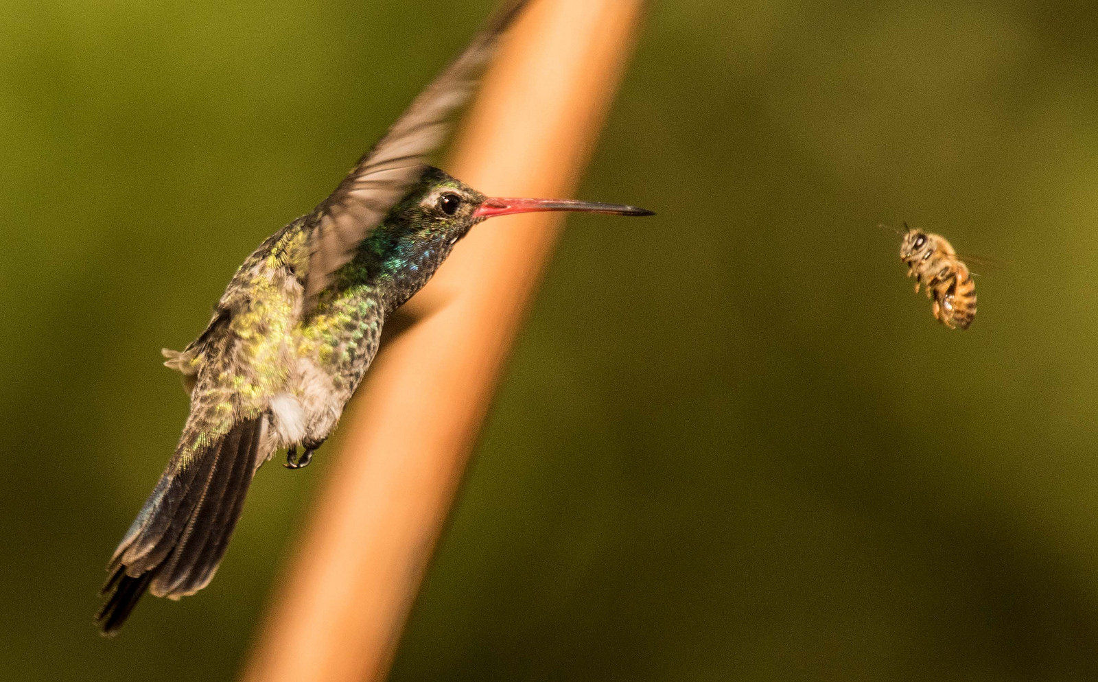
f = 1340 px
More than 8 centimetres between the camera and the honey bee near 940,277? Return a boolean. True
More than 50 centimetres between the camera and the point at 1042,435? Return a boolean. False
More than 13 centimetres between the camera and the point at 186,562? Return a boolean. False
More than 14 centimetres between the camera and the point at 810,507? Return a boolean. True
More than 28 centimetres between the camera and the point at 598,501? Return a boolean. False
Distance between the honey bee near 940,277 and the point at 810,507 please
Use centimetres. Estimated: 5.8 centimetres.
